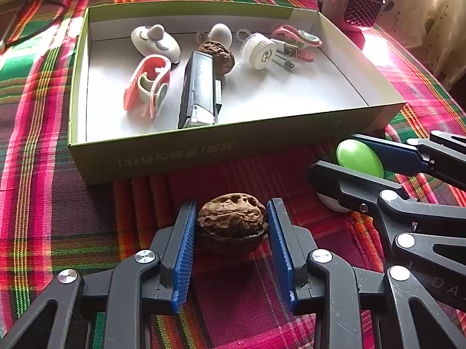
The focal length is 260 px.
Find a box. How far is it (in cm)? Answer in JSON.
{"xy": [338, 95], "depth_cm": 22.4}
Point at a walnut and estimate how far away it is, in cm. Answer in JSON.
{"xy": [232, 225], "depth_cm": 10.4}
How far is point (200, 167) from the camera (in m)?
0.147
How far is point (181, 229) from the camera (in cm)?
9.4
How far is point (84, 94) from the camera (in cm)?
15.1
